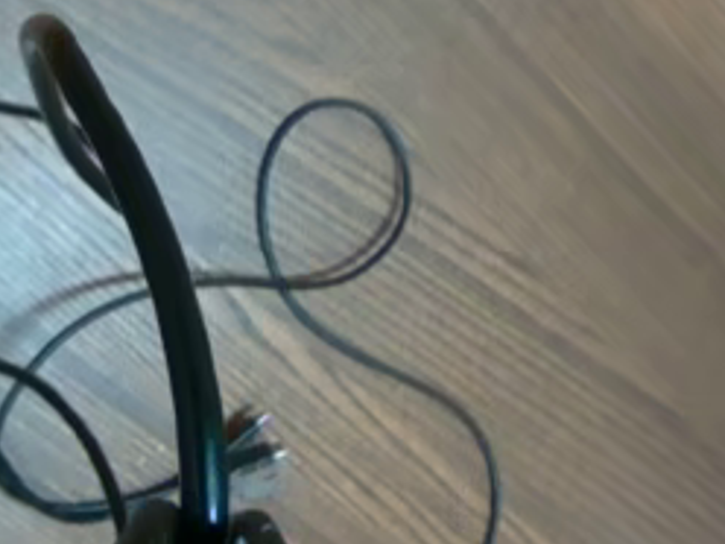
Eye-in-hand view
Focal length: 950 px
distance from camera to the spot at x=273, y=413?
482 mm.
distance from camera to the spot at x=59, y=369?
417 mm.
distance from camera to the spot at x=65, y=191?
412 mm.
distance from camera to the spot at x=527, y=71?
558 mm.
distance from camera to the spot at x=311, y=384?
493 mm.
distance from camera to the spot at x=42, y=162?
405 mm.
